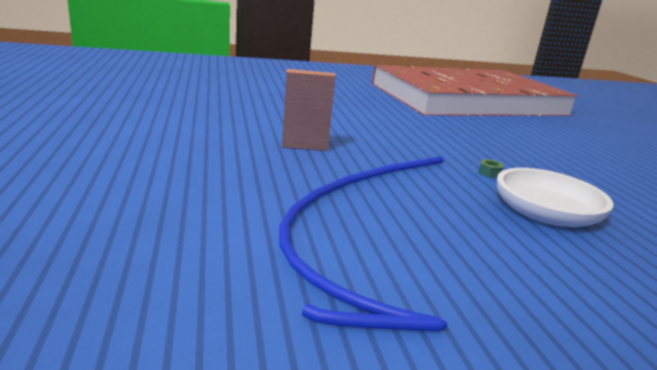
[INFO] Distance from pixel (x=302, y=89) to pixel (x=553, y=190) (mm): 188 mm
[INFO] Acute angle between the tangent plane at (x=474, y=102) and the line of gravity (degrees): 0 degrees
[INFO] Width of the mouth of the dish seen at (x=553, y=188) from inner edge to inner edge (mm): 61 mm
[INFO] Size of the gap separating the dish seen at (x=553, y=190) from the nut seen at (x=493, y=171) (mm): 16 mm
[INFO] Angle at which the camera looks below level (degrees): 24 degrees
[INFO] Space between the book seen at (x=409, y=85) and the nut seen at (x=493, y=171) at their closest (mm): 143 mm
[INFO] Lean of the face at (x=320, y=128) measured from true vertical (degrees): 0 degrees
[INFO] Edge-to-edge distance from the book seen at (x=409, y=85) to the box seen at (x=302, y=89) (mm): 162 mm
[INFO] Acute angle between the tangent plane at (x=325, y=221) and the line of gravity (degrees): 90 degrees
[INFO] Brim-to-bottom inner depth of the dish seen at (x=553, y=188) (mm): 11 mm
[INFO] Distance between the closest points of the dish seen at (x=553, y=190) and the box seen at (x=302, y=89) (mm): 124 mm
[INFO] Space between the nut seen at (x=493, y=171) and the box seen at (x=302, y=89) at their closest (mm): 113 mm
